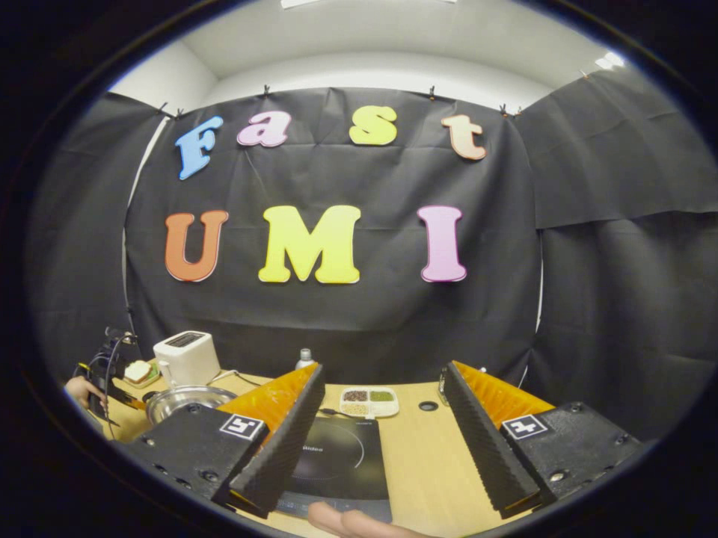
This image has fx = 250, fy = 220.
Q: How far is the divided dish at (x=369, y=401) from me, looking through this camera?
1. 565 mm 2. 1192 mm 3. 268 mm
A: 1. 565 mm
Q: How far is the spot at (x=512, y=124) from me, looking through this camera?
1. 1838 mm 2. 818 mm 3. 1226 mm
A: 2. 818 mm
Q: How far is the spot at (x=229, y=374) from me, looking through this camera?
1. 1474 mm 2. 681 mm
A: 2. 681 mm
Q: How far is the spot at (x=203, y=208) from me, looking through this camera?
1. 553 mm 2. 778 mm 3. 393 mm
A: 2. 778 mm
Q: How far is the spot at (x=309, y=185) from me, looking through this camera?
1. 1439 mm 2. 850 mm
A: 2. 850 mm
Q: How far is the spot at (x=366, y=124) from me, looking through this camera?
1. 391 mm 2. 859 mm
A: 2. 859 mm
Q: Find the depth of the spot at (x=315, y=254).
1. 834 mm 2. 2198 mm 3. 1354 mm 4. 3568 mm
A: 1. 834 mm
